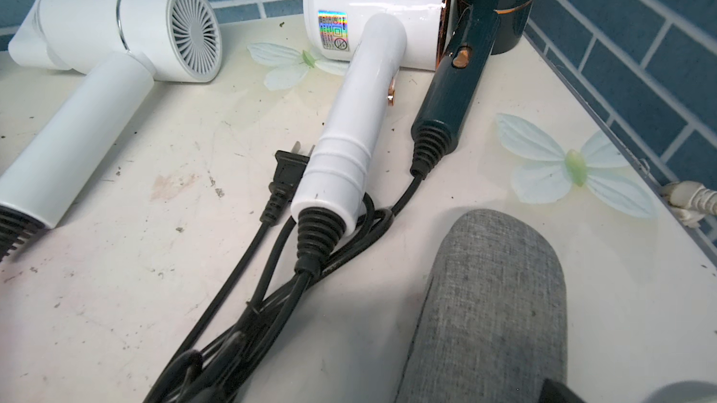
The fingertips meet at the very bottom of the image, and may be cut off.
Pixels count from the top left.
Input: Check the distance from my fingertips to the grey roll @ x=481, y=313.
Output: Approximately 5 cm.
